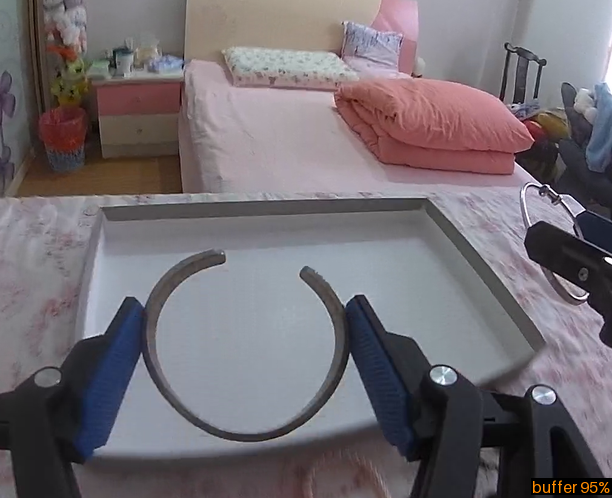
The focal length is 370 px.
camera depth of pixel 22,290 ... 22.8 centimetres
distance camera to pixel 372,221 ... 36.9 centimetres
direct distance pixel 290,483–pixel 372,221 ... 25.6 centimetres
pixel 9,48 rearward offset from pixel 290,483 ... 95.6 centimetres
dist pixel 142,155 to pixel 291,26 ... 112.3 centimetres
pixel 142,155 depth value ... 179.4 centimetres
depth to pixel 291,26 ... 185.6 centimetres
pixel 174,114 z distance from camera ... 171.0 centimetres
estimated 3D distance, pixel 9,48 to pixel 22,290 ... 174.5 centimetres
